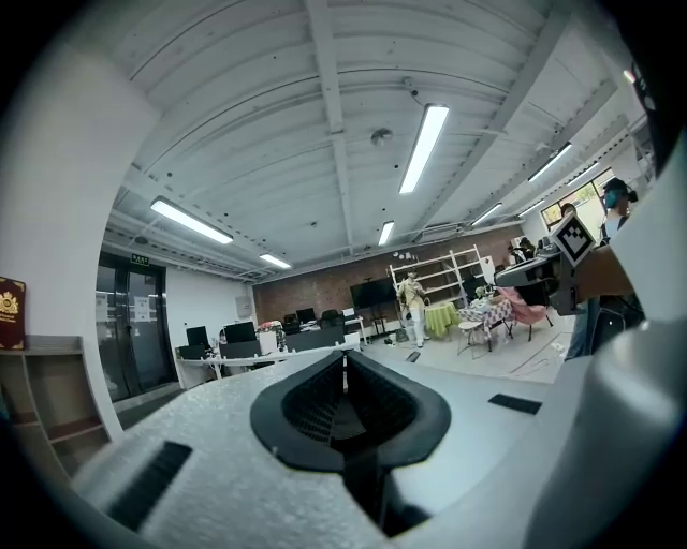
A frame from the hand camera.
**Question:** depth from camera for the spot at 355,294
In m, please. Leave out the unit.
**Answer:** 4.71

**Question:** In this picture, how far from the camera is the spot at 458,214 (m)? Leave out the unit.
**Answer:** 3.96

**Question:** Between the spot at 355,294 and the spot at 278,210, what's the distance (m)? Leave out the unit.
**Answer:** 3.16

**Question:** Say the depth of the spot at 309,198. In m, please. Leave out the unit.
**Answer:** 2.29

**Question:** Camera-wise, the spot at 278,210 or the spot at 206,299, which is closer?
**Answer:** spot at 278,210

